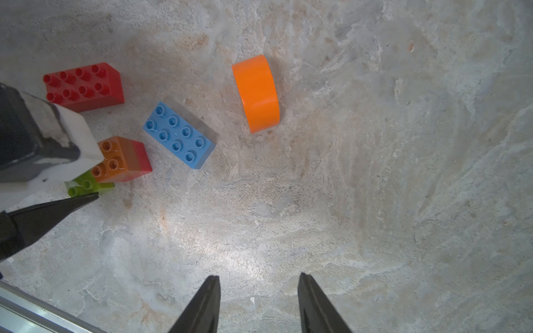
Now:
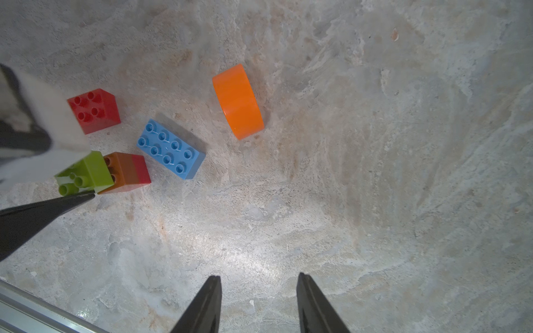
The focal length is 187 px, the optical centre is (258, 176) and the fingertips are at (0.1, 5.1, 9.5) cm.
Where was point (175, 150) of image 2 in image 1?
[186, 137]
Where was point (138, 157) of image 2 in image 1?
[138, 143]
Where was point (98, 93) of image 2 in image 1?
[104, 67]
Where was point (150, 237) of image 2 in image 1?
[149, 227]
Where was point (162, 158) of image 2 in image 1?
[171, 144]
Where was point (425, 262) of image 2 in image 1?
[422, 267]
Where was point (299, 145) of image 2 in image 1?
[312, 144]
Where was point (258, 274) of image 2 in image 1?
[261, 271]
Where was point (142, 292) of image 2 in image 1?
[135, 285]
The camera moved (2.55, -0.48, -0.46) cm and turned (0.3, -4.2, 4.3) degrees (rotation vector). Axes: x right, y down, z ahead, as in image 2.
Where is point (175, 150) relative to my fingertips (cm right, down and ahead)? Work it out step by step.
Same point in image 1: (186, 137)
Lens distortion: small
Without the rotation = (186, 137) rotated by (-0.3, 4.2, -4.3) degrees = (199, 144)
Parallax in x = 199 − 175 = 24 px
Pixels from centre = 199 − 258 = -59 px
Depth = (focal length × move right − pixels from centre × move ahead) ÷ parallax = (187 × 2.55 − (-59) × (-0.46)) ÷ 24 = (476.85 − 27.14) ÷ 24 = 449.71 ÷ 24 = 18.7 cm
Right of the camera ≈ -8.3 cm
Down from the camera ≈ -2.4 cm
From the fingertips = (right, down, depth) − fingertips = (-8.3, -2.4, 18.7) − (0.1, 5.1, 9.5) = (-8.4, -7.5, 9.2) cm
Between the fingers? no
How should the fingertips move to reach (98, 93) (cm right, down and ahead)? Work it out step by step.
Same point in image 1: (104, 67)
Lens distortion: small
Without the rotation = (104, 67) rotated by (-0.3, 4.2, -4.3) degrees = (119, 85)
Parallax in x = 119 − 98 = 21 px
Pixels from centre = 119 − 258 = -139 px
Depth = (focal length × move right − pixels from centre × move ahead) ÷ parallax = (187 × 2.55 − (-139) × (-0.46)) ÷ 21 = (476.85 − 63.94) ÷ 21 = 412.91 ÷ 21 = 19.7 cm
Right of the camera ≈ -16.8 cm
Down from the camera ≈ -8.2 cm
From the fingertips = (right, down, depth) − fingertips = (-16.8, -8.2, 19.7) − (0.1, 5.1, 9.5) = (-16.9, -13.3, 10.2) cm
Between the fingers? no
